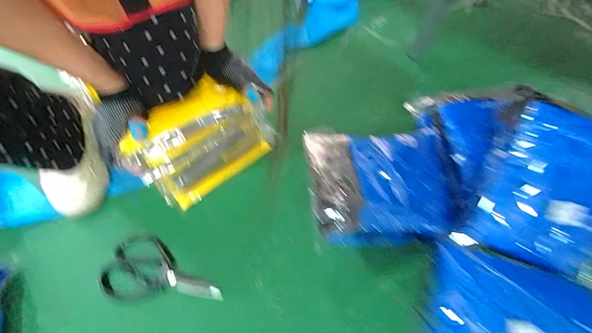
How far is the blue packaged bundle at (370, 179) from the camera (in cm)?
49.1
